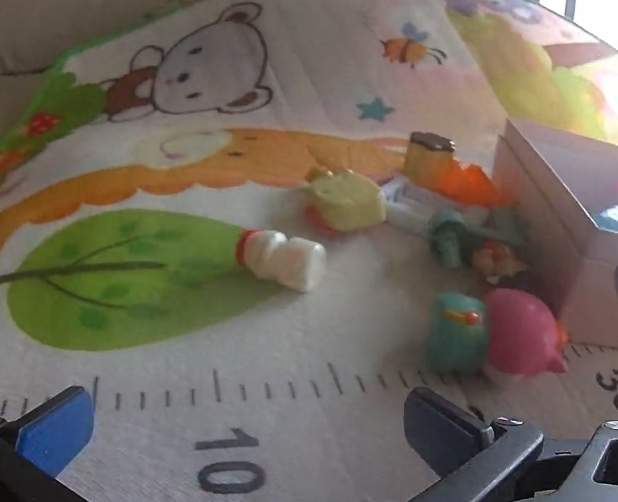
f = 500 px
### What distance is the point at (149, 114) from the camera at? A rough figure will do. Write numbers in words.
Six hundred nineteen millimetres

### The point at (154, 396) — depth? A rough figure will do. Write numbers in words.
One hundred eighty-six millimetres

### The point at (185, 457) and the point at (520, 271): which is further from the camera?
The point at (520, 271)

